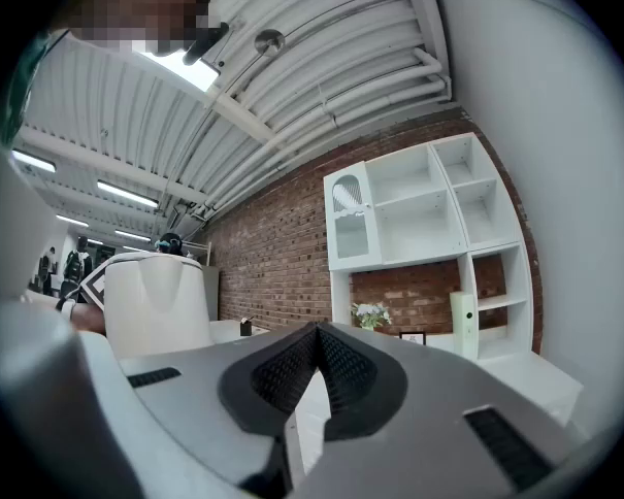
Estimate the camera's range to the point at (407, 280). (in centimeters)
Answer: 93.2
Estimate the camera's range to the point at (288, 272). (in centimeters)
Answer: 157.0
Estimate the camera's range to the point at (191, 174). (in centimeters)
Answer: 228.3
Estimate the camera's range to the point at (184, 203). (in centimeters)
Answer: 307.4
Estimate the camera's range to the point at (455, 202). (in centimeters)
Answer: 58.5
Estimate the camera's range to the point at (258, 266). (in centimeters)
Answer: 188.6
